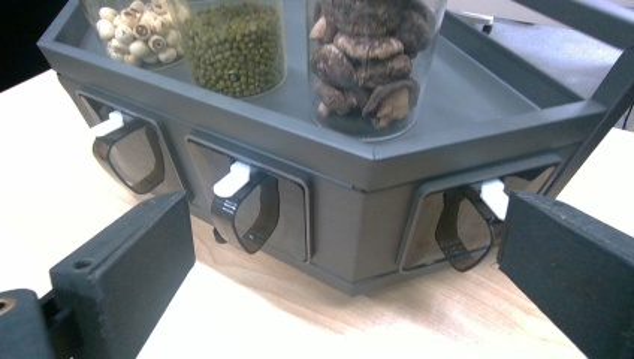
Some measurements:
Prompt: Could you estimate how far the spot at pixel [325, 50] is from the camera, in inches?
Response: 5.8 in.

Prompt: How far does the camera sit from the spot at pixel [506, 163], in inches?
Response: 6.2 in.

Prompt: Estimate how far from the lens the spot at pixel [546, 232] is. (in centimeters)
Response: 7.6 cm.

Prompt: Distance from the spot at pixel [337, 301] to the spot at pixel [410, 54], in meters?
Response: 0.171 m.

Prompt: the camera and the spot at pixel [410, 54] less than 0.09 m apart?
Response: No.

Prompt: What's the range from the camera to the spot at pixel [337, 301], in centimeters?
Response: 23.3 cm.

